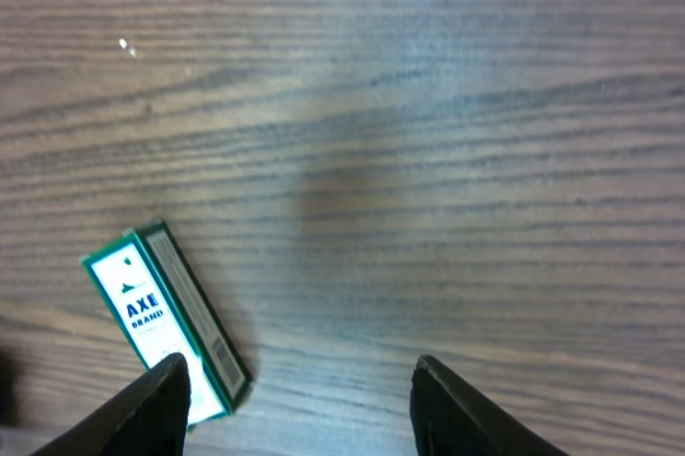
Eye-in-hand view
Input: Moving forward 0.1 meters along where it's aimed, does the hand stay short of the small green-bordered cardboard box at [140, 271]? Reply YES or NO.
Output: NO
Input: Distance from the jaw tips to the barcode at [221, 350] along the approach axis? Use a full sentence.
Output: Looking down the gripper's axis, the fingertips are behind the barcode at [221, 350] by 0.079 meters.
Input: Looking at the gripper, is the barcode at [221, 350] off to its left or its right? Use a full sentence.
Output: Horizontally, the barcode at [221, 350] is offset from the gripper to the left.
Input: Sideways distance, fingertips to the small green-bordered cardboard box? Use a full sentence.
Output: The lateral offset of the small green-bordered cardboard box from the gripper fingertips is 0.067 meters left.
